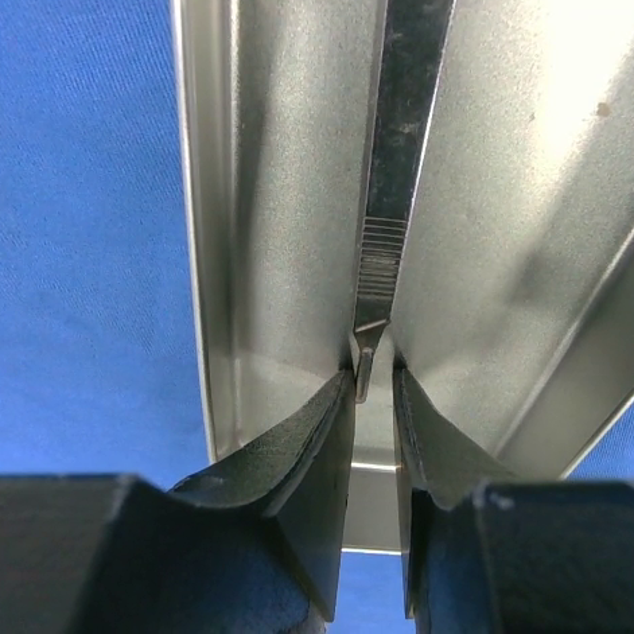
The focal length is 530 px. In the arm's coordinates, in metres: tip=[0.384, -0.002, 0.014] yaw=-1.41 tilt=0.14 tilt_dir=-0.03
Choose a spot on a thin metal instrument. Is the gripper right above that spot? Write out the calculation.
Thin metal instrument: pixel (416, 11)
Where the gripper would land: (373, 377)
Offset right in the image: about 0.009 m
Offset up in the image: about 0.093 m
Image right, in the arm's axes = (cos(yaw), sin(yaw)) = (cos(-1.41), sin(-1.41)) = (0.160, -0.987)
Image up, in the arm's axes = (-sin(yaw), cos(yaw)) = (0.987, 0.160)
Move = offset right * image right + offset up * image up = 0.009 * (0.160, -0.987) + 0.093 * (0.987, 0.160) = (0.093, 0.006) m
Target = tip + move = (0.384, -0.002) + (0.093, 0.006) = (0.477, 0.004) m
Distance to move = sqrt(0.093^2 + 0.006^2) = 0.093 m
Lined up (within 0.02 m)? 0.093 >= 0.02, so no
